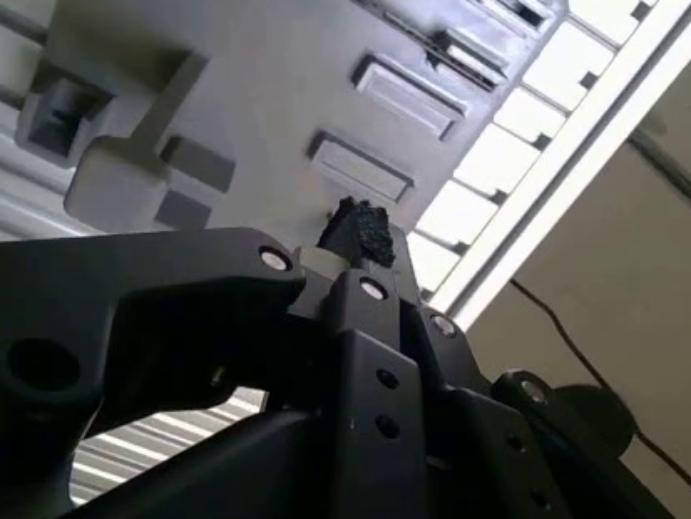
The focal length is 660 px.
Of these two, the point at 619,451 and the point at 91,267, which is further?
the point at 619,451

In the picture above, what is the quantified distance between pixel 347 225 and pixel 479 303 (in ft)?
0.939

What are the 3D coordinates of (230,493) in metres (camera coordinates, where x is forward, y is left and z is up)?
(0.071, 0.012, -0.025)

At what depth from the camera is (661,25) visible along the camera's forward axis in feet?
1.105

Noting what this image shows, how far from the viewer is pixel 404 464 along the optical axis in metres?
0.077

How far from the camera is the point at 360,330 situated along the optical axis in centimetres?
10.4

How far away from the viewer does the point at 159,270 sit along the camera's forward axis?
0.092 metres

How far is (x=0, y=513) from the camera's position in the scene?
64 mm

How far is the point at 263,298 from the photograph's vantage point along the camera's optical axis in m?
0.104

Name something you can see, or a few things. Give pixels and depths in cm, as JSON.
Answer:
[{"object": "tray", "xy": [281, 56], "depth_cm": 33.2}]

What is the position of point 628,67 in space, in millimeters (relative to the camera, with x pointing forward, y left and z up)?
(349, -149, 101)

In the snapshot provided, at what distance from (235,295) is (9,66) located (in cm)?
30.5

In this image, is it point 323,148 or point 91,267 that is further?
point 323,148

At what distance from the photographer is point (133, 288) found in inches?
3.38

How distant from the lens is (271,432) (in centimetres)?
8.3

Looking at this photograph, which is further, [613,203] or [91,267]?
[613,203]

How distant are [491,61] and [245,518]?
305 millimetres

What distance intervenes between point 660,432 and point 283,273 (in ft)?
5.833
